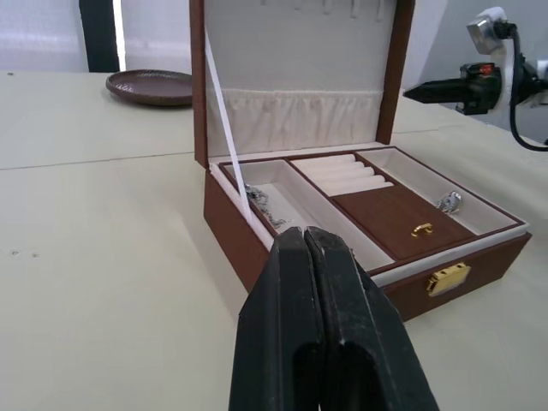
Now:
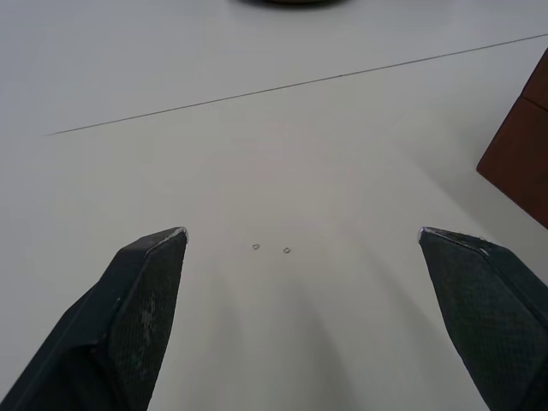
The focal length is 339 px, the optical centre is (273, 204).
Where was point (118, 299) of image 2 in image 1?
on the gripper
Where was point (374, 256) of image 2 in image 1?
[121, 353]
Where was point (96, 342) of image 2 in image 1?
on the gripper
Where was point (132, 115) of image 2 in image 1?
out of view
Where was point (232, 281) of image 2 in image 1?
out of view
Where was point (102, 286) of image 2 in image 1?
on the gripper
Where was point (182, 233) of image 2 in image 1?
on the gripper
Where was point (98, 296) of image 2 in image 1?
on the gripper
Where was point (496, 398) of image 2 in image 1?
on the gripper
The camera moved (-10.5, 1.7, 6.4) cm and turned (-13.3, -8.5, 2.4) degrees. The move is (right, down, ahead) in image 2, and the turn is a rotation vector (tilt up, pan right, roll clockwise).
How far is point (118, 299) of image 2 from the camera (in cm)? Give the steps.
Match in image 1: it moves with the camera, so can't triangulate
Estimated depth ~ 6.0 cm
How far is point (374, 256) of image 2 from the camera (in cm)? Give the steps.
Match in image 1: (121, 353)
Lens distortion: small
Without the rotation = (121, 353) rotated by (13.3, 8.5, -2.4) degrees = (190, 266)
Shift in x = 190 - 374 = -184 px
Pixels from centre = 190 - 273 = -83 px
Depth = (focal length * move right - pixels from centre * move ahead) / shift = (339 * (-10.5) - (-83) * 6.4) / (-184) = (-3559.5 - (-531.2)) / (-184) = -3028.3 / (-184) = 16.5 cm
